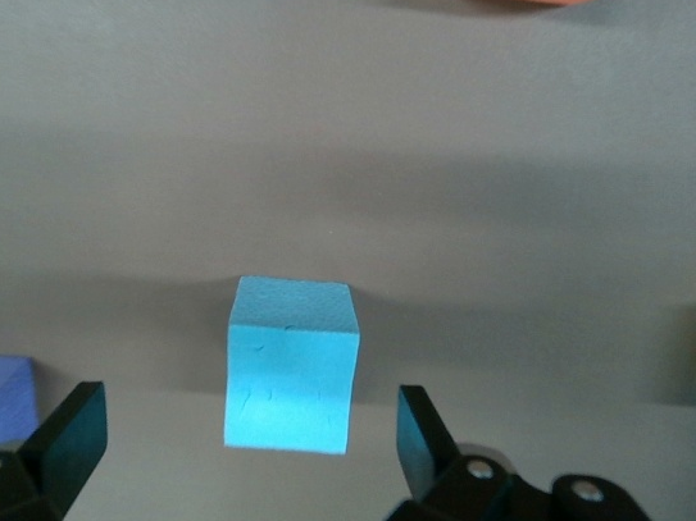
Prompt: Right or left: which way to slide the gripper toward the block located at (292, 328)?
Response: Right, I think.

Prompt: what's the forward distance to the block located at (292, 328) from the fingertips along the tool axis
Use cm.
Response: 5.5 centimetres.

